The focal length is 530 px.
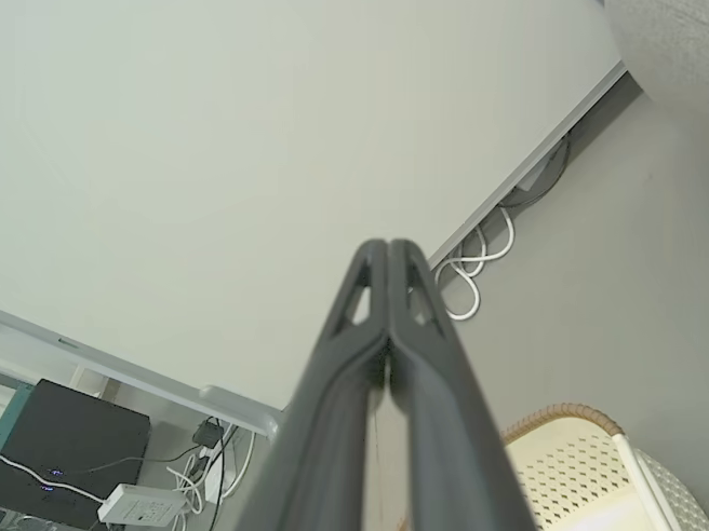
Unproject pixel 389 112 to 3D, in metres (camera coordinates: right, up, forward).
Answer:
(0.048, 0.216, 0.729)

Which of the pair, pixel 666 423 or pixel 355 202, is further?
pixel 355 202

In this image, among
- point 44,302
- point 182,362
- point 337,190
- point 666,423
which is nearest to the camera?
point 666,423

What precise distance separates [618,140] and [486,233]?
0.267 m

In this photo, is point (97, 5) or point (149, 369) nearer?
point (97, 5)

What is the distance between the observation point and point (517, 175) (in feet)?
2.629

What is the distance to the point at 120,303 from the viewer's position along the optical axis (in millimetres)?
906

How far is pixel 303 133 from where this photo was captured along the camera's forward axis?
74.0cm

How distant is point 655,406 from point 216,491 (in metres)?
1.120

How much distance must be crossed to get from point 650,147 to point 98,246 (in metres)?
0.825

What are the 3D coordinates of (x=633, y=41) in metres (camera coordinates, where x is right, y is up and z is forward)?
(0.199, 0.160, 0.351)

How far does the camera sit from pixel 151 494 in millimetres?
1367

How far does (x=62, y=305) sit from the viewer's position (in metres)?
0.901

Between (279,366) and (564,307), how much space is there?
552 millimetres

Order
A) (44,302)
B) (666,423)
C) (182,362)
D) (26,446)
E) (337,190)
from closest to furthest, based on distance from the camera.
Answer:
(666,423)
(337,190)
(44,302)
(182,362)
(26,446)

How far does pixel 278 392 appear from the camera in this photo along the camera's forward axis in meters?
1.066

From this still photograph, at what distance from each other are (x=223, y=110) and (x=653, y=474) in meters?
0.638

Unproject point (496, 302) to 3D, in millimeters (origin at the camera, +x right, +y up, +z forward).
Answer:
(221, -58, 815)

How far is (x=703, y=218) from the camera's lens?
57.6cm

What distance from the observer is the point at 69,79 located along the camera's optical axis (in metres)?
0.680

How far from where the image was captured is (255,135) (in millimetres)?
739

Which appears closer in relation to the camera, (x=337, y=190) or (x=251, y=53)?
(x=251, y=53)

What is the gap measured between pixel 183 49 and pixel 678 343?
0.679m
